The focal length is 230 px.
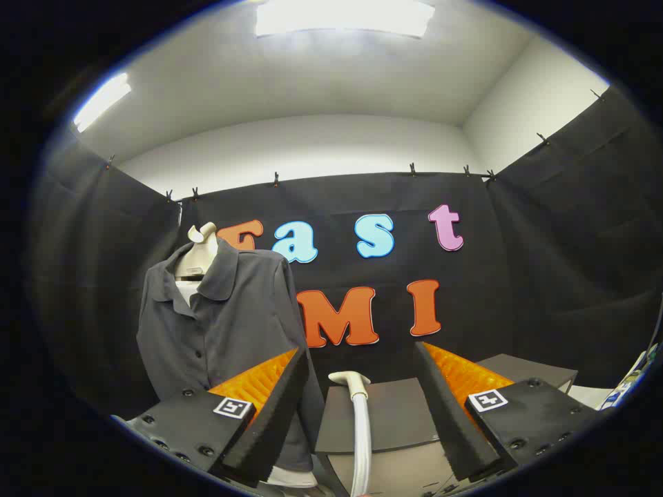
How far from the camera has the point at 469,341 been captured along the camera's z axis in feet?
3.043

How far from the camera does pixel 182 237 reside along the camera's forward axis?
49.37 inches

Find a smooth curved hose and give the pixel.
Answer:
(360, 442)

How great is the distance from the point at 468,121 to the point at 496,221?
6.146 feet

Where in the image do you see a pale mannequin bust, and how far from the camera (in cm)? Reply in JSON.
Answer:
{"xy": [200, 252], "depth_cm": 48.0}

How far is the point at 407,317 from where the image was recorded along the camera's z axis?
1004 mm

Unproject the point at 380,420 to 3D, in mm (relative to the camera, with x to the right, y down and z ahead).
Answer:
(86, 403, 322)

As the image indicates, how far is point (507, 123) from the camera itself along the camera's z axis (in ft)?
4.429

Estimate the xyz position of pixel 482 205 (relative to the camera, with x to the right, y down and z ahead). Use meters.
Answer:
(0.935, -0.327, 1.171)

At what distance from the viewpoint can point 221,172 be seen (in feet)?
6.165

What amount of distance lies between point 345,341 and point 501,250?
106.6 cm

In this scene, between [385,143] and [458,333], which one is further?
[385,143]

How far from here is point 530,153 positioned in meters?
0.827

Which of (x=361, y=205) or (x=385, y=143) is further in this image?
(x=385, y=143)

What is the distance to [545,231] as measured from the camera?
2.615ft

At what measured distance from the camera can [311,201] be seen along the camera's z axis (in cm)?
122.6

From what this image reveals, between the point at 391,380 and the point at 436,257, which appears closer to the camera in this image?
the point at 391,380

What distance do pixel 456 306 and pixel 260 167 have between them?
1971 mm

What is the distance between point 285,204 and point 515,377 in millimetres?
1313
